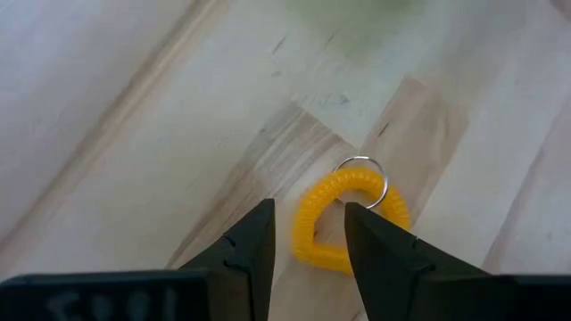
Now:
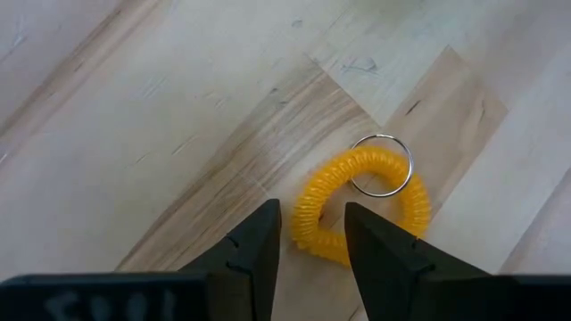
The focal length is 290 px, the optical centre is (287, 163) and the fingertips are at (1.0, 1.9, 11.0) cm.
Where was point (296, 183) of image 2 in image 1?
[291, 206]
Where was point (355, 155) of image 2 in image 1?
[338, 177]
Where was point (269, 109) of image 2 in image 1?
[260, 147]
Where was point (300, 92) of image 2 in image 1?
[284, 130]
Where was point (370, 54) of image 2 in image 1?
[341, 90]
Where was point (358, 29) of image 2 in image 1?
[328, 71]
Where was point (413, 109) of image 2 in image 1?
[384, 131]
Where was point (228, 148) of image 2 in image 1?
[231, 183]
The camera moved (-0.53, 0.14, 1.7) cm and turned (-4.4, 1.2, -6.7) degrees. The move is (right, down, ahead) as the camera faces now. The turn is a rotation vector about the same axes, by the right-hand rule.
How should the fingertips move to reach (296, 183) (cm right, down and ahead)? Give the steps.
In image 1: (291, 206)
Lens distortion: small
With the camera's turn undone = (291, 206) rotated by (4.4, -1.2, 6.7) degrees = (281, 183)
Parallax in x = 281 - 296 = -15 px
Pixels from centre = 281 - 287 = -6 px
Depth = (focal length × move right - pixels from centre × move ahead) / parallax = (290 × (-0.53) - (-6) × 1.7) / (-15) = (-153.7 - (-10.2)) / (-15) = -143.5 / (-15) = 9.6 cm
Right of the camera = (x - centre x) × depth / focal length = (296 - 287) × 9.6 / 290 = 0.3 cm
Down from the camera = (y - centre y) × depth / focal length = (183 - 163) × 9.6 / 290 = 0.7 cm
Offset = (right, down, depth) - fingertips = (0.3, 0.7, 9.6) - (1.0, 1.9, 11.0) = (-0.7, -1.2, -1.4) cm
Is that point where the fingertips would close? maybe
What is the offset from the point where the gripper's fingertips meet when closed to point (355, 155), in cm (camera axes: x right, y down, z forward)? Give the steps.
In image 1: (338, 177)
Lens distortion: small
With the camera's turn undone = (338, 177) rotated by (4.4, -1.2, 6.7) degrees = (331, 160)
Parallax in x = 331 - 355 = -24 px
Pixels from centre = 331 - 287 = 44 px
Depth = (focal length × move right - pixels from centre × move ahead) / parallax = (290 × (-0.53) - 44 × 1.7) / (-24) = (-153.7 - 74.8) / (-24) = -228.5 / (-24) = 9.5 cm
Right of the camera = (x - centre x) × depth / focal length = (355 - 287) × 9.5 / 290 = 2.2 cm
Down from the camera = (y - centre y) × depth / focal length = (155 - 163) × 9.5 / 290 = -0.3 cm
Offset = (right, down, depth) - fingertips = (2.2, -0.3, 9.5) - (1.0, 1.9, 11.0) = (1.2, -2.2, -1.5) cm
Is that point where the fingertips would close? no
